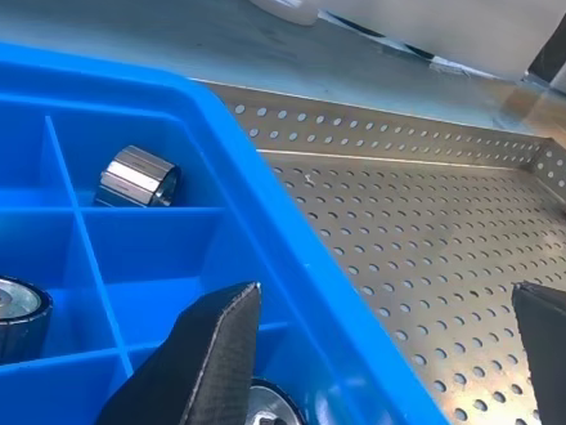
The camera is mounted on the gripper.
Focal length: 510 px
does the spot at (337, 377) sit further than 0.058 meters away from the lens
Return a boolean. true
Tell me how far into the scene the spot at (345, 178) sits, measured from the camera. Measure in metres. 0.339 meters
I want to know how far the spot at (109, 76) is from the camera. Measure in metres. 0.205 meters
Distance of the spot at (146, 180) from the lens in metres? 0.201 meters
